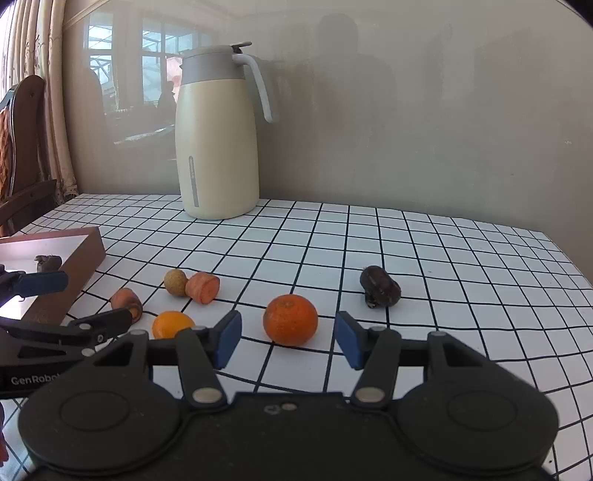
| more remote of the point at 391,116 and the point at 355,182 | the point at 355,182 |
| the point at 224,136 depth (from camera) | 0.36 m |
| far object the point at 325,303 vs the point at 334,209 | the point at 334,209 |
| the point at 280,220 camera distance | 0.42 m |
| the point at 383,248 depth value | 0.34 m |
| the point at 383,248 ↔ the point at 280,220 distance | 0.16 m |
